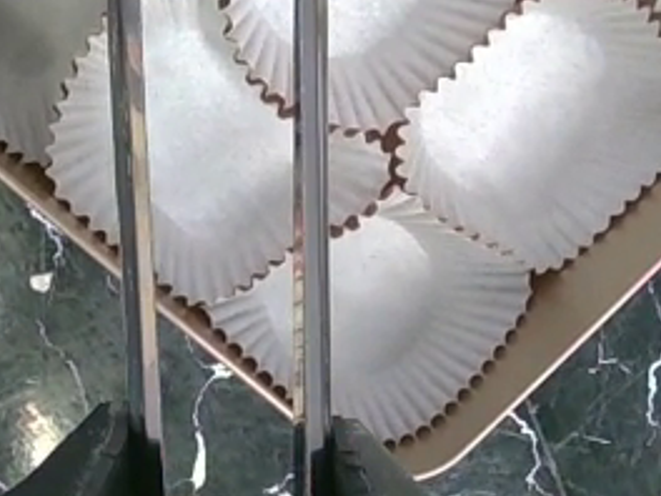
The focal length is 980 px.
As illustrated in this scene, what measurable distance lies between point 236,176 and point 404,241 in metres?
0.06

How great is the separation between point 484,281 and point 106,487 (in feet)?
0.57

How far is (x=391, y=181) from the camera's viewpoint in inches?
9.71

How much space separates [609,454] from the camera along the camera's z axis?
321mm

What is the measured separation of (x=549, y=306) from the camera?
251 mm

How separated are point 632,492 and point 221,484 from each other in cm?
13.8

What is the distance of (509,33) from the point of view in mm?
245

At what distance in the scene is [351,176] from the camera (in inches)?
9.65

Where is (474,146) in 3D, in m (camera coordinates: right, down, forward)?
(0.036, -0.025, 0.253)

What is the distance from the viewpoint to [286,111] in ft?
0.76

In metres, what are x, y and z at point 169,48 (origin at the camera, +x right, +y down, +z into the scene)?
(-0.037, -0.046, 0.225)

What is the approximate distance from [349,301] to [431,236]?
0.03 metres

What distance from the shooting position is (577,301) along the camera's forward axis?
0.807 ft

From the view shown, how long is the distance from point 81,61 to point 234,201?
0.163 feet

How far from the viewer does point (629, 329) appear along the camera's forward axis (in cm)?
30.9

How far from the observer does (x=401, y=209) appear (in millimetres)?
255

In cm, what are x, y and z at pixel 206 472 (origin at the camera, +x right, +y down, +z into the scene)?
(-3.7, 6.7, 28.8)

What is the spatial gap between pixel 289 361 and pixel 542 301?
67 millimetres
